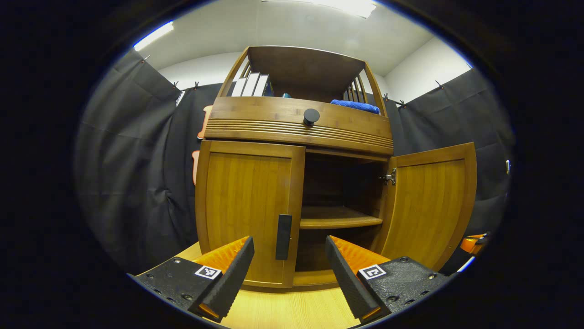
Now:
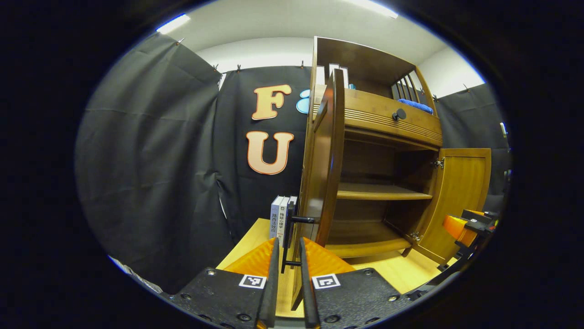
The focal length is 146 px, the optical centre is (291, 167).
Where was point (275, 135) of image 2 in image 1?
hidden
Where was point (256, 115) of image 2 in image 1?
[201, 134]
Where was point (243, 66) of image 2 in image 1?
[201, 82]
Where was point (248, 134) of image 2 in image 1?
[193, 153]
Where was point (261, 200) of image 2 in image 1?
hidden
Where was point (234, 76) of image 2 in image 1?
[191, 93]
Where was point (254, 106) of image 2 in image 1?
[201, 124]
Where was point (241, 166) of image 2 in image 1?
[189, 185]
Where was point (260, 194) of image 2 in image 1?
hidden
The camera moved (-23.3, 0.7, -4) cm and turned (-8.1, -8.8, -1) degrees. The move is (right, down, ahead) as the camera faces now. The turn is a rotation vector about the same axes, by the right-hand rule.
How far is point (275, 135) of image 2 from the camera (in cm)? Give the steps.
Match in image 1: hidden, so can't triangulate
Depth ≈ 89.9 cm
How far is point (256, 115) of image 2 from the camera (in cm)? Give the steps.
Match in image 1: (201, 134)
Lens distortion: too large to triangulate
Depth ≈ 91.4 cm
